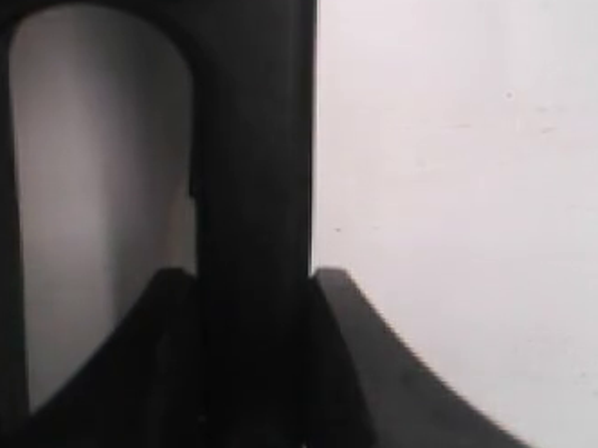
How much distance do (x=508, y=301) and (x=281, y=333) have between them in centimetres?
8.4

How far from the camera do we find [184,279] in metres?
0.113

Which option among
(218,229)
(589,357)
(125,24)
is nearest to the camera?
(218,229)

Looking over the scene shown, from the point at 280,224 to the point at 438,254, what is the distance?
65mm

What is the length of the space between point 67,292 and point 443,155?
6.9 centimetres

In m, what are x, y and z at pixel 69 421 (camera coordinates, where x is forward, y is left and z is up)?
(0.080, 0.020, -0.017)

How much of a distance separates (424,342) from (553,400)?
31 millimetres

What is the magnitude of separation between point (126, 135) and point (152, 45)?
0.051 feet

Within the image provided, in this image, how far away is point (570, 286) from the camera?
173 mm

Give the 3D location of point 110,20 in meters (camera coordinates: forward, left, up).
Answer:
(0.135, 0.029, 0.032)

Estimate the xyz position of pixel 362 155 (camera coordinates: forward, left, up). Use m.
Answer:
(0.154, -0.011, 0.012)

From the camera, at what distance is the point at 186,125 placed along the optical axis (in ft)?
0.474

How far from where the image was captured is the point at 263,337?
10.2cm

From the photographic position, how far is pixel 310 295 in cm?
11.1

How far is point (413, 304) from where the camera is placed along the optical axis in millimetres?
167

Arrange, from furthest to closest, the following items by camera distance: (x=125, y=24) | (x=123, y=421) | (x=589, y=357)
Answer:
(x=589, y=357) > (x=125, y=24) > (x=123, y=421)

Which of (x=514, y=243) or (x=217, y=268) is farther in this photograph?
(x=514, y=243)

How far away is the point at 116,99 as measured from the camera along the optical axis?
0.140m

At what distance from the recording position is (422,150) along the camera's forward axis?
0.156 metres

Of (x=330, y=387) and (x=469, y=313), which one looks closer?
(x=330, y=387)

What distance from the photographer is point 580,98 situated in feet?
0.521

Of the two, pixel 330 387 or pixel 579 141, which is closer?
pixel 330 387
